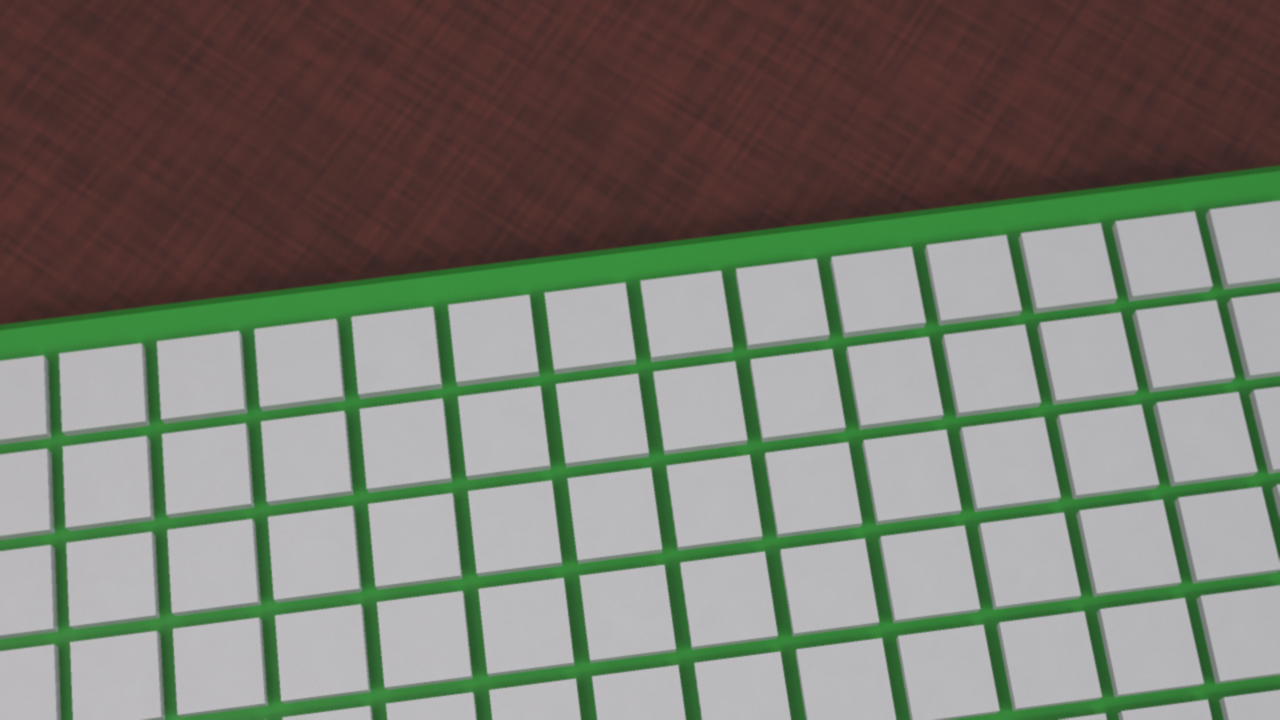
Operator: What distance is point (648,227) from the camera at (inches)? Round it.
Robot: Around 16 inches.
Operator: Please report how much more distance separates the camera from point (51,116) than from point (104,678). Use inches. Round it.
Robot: Estimated 2 inches.
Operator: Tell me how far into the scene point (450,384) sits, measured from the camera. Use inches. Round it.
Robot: Its depth is about 15 inches.
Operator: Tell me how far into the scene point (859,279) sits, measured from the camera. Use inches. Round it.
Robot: The depth is 15 inches.
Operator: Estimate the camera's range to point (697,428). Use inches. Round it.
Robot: Estimated at 15 inches.
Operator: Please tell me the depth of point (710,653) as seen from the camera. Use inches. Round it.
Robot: It's 14 inches away.
